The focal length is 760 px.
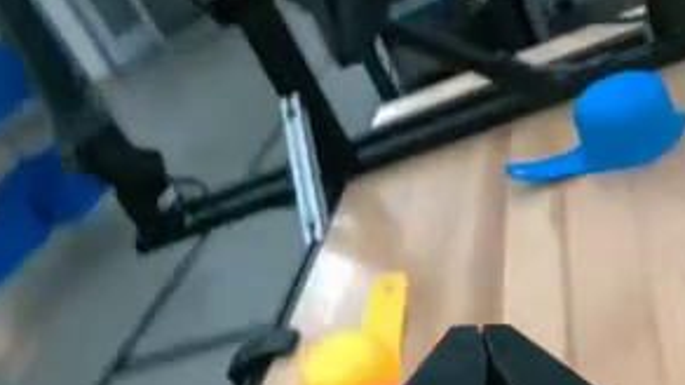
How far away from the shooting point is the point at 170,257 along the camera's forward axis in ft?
10.81

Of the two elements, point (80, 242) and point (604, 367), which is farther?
point (80, 242)

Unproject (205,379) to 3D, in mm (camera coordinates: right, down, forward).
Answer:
(-397, 547, 2240)

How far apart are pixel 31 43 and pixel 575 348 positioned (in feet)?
2.11

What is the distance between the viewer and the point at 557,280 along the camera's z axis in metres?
0.47

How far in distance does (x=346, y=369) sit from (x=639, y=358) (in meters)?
0.17

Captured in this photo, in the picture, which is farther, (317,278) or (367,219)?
(367,219)

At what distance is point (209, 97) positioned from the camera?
4.95 meters

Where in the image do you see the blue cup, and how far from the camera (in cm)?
(622, 125), 53.6 cm

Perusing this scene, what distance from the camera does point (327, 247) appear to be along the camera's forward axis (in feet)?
2.23

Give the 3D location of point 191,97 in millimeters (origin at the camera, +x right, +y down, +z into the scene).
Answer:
(-985, -621, 5135)

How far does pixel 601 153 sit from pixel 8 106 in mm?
3529

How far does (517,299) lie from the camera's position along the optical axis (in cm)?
47.7

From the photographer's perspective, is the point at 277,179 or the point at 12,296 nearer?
the point at 277,179

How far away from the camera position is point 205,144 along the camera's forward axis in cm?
421.0

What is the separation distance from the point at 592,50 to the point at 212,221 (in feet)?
1.45

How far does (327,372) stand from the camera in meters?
0.45

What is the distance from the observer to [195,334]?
99.72 inches
